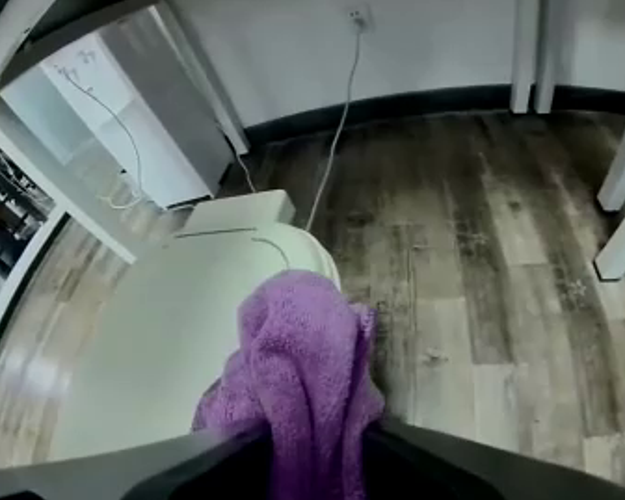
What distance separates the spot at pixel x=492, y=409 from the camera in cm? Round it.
38 centimeters.

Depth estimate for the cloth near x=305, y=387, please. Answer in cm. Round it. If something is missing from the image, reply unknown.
9 centimeters.

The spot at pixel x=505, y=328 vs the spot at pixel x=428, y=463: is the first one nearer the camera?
No.

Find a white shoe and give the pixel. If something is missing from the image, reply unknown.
unknown

